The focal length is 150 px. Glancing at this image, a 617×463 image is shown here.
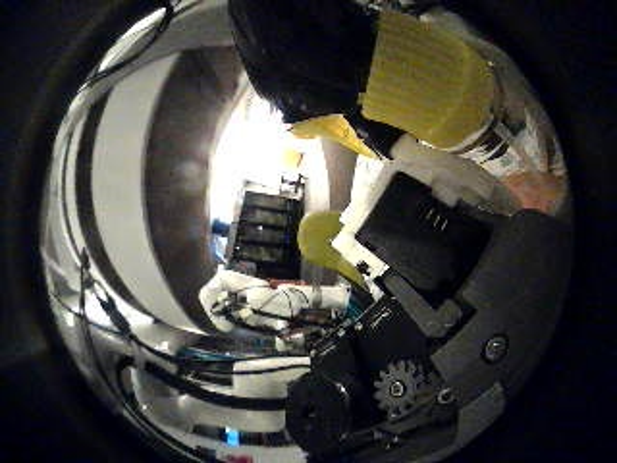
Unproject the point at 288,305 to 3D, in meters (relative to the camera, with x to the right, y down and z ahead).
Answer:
(-0.074, 0.284, 0.502)

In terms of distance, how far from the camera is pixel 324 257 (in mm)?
1166

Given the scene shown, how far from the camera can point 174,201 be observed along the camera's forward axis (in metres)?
1.525

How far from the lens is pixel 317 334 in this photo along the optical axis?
670 millimetres

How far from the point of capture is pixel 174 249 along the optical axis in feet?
5.531

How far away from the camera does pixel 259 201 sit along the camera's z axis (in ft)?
12.659

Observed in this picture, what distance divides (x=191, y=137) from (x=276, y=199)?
267.4 centimetres

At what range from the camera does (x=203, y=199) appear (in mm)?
2408

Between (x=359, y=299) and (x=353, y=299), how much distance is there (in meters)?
0.042

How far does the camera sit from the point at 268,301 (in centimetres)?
47.4

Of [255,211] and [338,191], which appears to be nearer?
[338,191]

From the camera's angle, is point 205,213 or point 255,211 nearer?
point 205,213

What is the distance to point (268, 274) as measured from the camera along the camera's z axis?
12.146ft

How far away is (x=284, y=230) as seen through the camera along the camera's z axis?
154.90 inches

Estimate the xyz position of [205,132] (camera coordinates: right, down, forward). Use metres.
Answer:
(-1.621, -1.524, 1.730)

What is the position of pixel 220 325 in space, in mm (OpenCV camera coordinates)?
(-311, 342, 412)

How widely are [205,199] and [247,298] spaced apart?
2837 mm

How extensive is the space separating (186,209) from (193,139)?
105.9 centimetres

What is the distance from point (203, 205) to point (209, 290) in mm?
2727

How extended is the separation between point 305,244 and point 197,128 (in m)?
2.223
